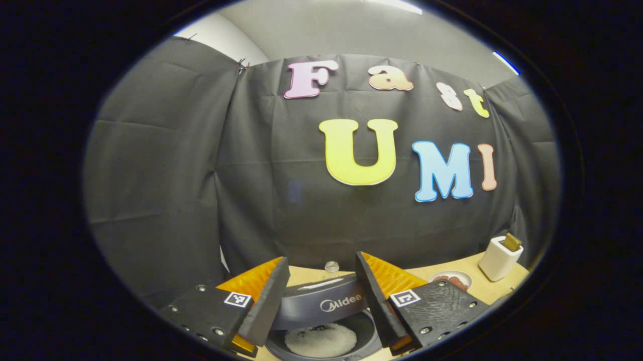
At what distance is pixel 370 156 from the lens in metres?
0.667

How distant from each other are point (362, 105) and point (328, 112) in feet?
0.587

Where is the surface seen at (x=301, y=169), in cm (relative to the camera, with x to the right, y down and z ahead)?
(-8.7, -6.6, 68.5)

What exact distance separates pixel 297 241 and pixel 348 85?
3.096ft

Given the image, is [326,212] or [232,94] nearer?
[326,212]

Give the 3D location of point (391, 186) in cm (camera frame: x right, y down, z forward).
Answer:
(30.5, 1.8, 65.9)

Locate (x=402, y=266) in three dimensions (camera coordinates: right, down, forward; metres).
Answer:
(0.410, 0.486, 0.638)

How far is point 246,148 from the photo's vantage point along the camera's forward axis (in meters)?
0.706

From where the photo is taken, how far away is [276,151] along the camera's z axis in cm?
70.4

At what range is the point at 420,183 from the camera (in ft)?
2.106

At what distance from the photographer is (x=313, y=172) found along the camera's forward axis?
68.0 cm

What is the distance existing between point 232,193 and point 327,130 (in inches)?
22.34

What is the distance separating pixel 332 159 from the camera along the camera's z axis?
66.7 centimetres

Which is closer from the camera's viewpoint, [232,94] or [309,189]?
[309,189]

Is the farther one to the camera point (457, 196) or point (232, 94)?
point (232, 94)

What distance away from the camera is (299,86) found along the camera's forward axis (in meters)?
0.731

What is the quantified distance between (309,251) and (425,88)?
121.8 cm

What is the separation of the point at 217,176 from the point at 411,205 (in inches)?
38.12

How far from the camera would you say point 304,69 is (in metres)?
0.739

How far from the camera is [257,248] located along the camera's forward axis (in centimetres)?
70.6

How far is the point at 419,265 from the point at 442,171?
56.9cm
